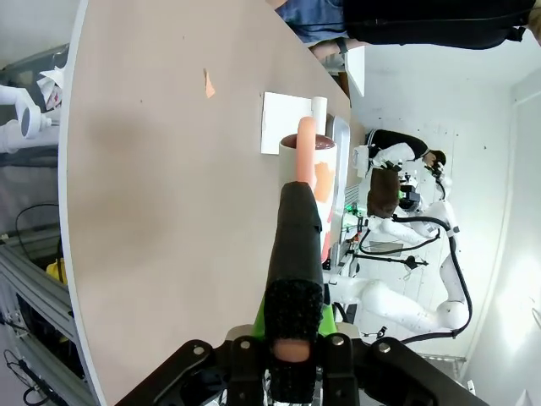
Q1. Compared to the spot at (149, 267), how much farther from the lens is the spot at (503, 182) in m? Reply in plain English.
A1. It's 2.796 meters deeper.

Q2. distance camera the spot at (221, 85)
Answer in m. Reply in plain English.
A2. That's 0.368 meters.

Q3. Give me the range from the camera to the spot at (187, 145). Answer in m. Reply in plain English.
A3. Roughly 0.324 meters.

